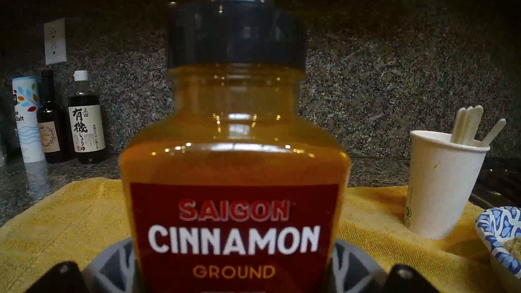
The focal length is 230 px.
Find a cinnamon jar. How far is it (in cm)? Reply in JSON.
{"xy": [232, 185], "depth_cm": 6.7}
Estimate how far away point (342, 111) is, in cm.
52.5
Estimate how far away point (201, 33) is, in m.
0.07
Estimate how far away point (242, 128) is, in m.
0.07
